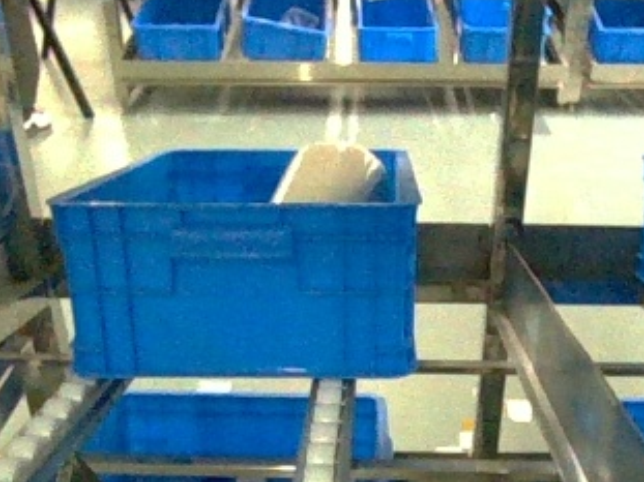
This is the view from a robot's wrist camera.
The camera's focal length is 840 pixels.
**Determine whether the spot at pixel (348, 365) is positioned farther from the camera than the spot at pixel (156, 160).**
No.

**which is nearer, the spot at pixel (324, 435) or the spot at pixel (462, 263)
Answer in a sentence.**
Pretty sure it's the spot at pixel (324, 435).

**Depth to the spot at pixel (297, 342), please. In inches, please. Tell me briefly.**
Maybe 29.8 inches.

